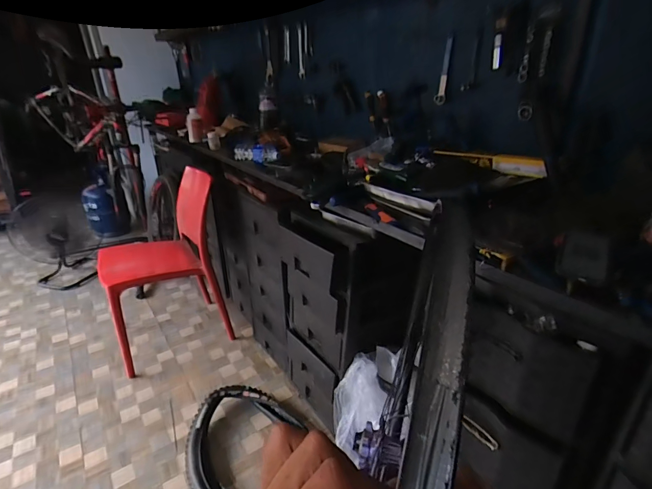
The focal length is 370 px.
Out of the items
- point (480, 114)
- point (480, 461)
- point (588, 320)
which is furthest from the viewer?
point (480, 114)

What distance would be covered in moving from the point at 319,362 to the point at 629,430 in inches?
35.36

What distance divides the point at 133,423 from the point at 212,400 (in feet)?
1.033

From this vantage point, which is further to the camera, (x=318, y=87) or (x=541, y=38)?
(x=318, y=87)

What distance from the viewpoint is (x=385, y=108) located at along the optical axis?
1232mm

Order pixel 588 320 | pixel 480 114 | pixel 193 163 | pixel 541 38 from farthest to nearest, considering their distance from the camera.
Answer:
pixel 193 163 → pixel 480 114 → pixel 541 38 → pixel 588 320

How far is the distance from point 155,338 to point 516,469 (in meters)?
1.697

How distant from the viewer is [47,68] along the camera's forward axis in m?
2.029

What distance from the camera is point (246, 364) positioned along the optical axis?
169.1cm

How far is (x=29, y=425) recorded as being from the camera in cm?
139.8

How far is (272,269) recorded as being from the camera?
4.812 ft

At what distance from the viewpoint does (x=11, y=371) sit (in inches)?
65.97

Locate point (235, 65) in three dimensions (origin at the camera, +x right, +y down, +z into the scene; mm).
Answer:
(-521, -1030, 2142)

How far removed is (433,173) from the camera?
980 mm

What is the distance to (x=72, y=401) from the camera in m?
1.498

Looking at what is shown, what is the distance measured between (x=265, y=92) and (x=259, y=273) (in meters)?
0.831

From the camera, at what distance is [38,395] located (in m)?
1.532

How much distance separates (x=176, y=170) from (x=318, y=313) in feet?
5.016

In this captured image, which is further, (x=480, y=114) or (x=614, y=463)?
(x=480, y=114)

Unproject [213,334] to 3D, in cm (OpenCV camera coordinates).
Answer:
(-56.8, 45.5, 187.9)

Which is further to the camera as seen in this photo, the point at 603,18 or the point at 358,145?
the point at 358,145

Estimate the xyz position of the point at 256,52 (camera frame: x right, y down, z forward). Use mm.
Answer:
(-379, -1038, 2015)

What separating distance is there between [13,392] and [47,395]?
166mm
